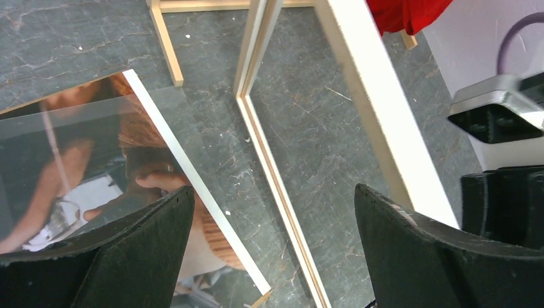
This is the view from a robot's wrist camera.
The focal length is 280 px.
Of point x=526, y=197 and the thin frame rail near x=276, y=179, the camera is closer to point x=526, y=197.
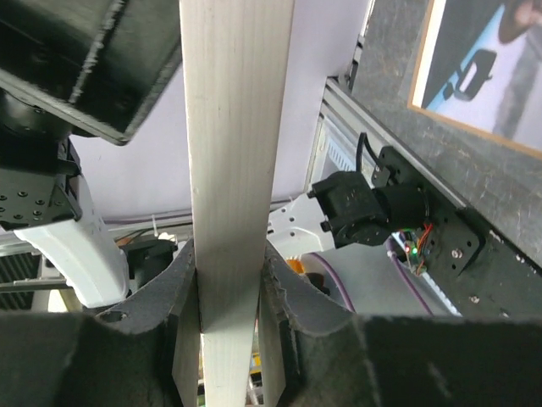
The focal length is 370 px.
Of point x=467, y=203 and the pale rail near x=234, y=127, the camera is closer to the pale rail near x=234, y=127.
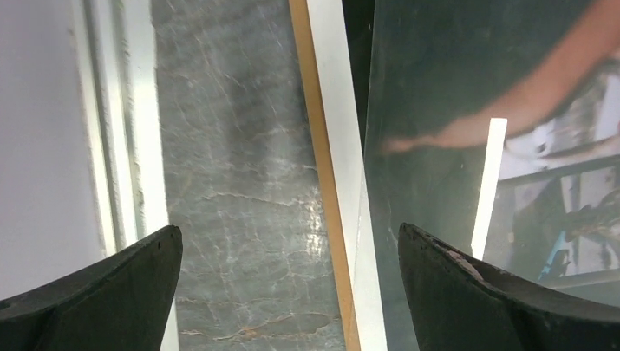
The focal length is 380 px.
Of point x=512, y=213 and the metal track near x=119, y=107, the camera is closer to point x=512, y=213.
